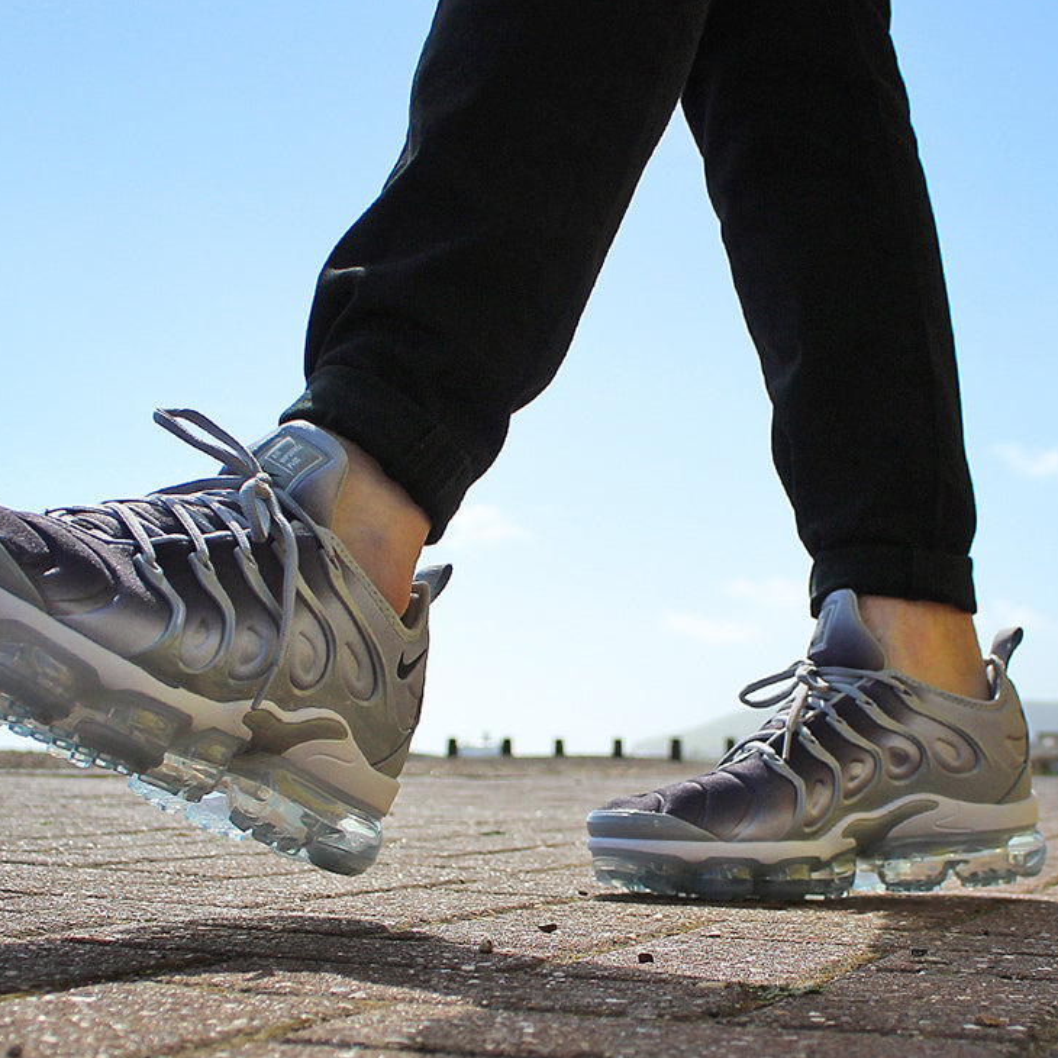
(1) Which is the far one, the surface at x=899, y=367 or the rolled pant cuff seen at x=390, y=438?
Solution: The surface at x=899, y=367 lies farther out.
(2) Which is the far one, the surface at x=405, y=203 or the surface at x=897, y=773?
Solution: The surface at x=897, y=773 lies farther out.
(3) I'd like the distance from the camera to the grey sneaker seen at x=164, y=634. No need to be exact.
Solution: The depth is 1.1 m.
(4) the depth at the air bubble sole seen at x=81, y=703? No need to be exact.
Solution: 1.1 m from the camera.
